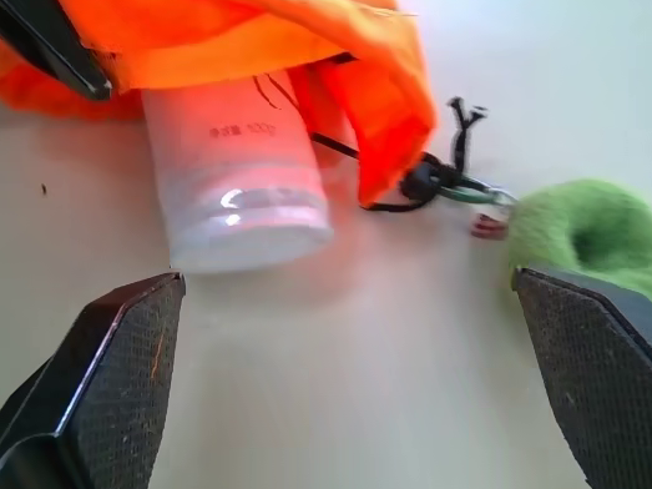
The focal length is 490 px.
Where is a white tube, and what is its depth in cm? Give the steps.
Location: (237, 175)
Edges: (157, 187), (315, 160)
Apparent size = √((315 - 157)² + (187 - 160)²) = 160 px
Real size ≈ 4.4 cm
Distance = focal length · real size / apparent size = 490 · 4.4 / 160 = 13.5 cm
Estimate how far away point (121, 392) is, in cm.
6.9
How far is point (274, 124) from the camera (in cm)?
13.4
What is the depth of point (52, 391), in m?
0.06
